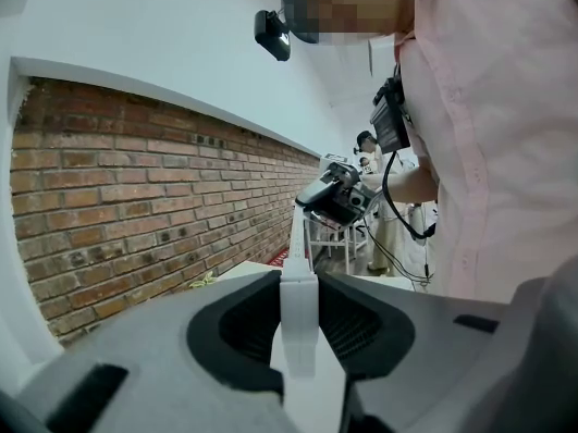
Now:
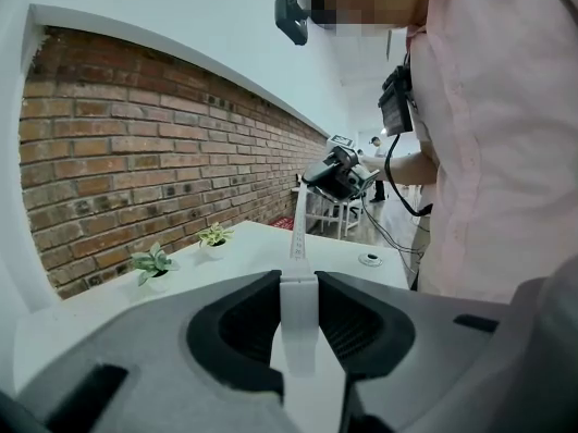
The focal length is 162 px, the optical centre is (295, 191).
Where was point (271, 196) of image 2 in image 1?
[272, 228]
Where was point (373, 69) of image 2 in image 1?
[361, 86]
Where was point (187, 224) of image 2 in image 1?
[186, 269]
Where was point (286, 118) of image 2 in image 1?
[280, 147]
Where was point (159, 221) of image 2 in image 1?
[156, 268]
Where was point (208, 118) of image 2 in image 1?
[198, 158]
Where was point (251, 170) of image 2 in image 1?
[248, 204]
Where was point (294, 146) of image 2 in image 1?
[290, 174]
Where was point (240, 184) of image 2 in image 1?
[237, 221]
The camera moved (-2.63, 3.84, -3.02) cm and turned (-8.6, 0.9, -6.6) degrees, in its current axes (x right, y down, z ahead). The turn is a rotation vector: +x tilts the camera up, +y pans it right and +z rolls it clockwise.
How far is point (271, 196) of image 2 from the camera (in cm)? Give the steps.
Same point in image 1: (272, 228)
Lens distortion: small
Corrected for the turn = (272, 228) rotated by (8.6, -0.9, 6.6) degrees = (267, 200)
Disparity in x = 267 - 271 = -4 px, too small to triangulate
Depth: about 126.7 cm
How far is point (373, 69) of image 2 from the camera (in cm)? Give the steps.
Same point in image 1: (361, 86)
Lens distortion: too large to triangulate
Depth: about 264.2 cm
